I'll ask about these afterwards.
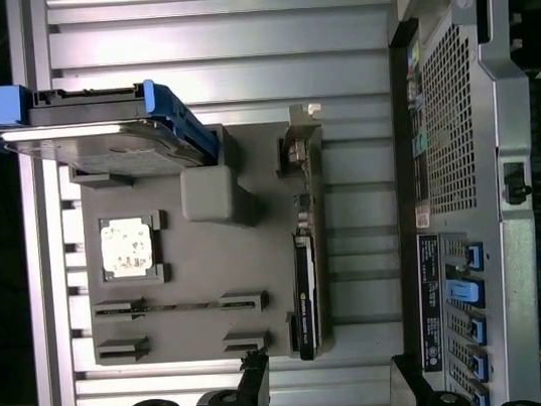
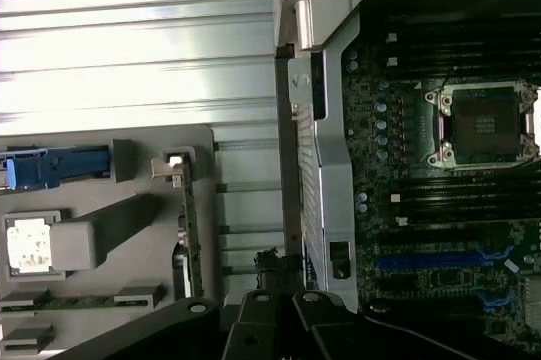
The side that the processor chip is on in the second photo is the right.
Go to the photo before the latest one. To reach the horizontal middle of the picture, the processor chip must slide right.
